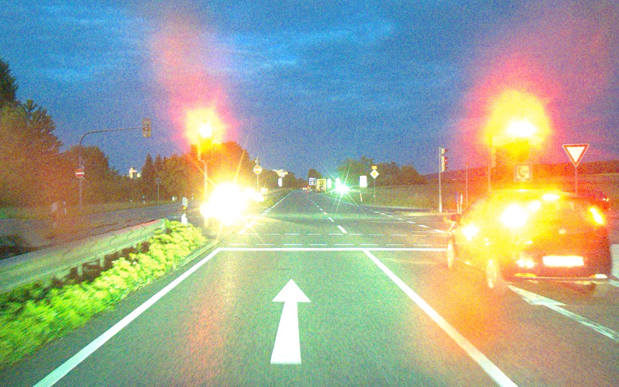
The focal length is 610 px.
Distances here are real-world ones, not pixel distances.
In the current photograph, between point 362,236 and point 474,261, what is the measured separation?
9203 millimetres

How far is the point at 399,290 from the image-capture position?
9.16m

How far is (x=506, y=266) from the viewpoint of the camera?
8591mm

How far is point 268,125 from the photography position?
149ft

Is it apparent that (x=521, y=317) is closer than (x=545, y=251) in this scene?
Yes

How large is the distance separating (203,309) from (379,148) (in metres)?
49.7

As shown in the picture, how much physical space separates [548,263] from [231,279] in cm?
485

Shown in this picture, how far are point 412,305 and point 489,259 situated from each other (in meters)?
2.03

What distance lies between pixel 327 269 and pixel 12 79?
44.3 m

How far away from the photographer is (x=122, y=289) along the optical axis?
26.2 feet

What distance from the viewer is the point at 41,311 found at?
5742mm

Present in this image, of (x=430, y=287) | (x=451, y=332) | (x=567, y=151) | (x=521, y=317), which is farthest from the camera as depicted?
(x=567, y=151)

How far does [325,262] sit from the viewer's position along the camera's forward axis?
1253 centimetres

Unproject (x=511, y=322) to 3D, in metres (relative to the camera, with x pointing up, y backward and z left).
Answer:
(-1.41, -7.07, -2.31)

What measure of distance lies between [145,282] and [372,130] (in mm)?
48245

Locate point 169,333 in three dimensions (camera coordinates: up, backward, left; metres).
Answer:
(-1.37, -6.31, 1.43)

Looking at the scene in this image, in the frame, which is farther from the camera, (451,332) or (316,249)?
(316,249)

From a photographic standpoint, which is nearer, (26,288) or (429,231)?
(26,288)

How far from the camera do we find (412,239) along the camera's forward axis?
18.4m

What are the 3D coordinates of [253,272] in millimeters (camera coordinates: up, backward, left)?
(-1324, -10743, 978)

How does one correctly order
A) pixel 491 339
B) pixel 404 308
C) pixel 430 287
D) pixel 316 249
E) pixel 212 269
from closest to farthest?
pixel 491 339 → pixel 404 308 → pixel 430 287 → pixel 212 269 → pixel 316 249

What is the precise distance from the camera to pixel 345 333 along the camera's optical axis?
643 centimetres

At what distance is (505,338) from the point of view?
626 cm
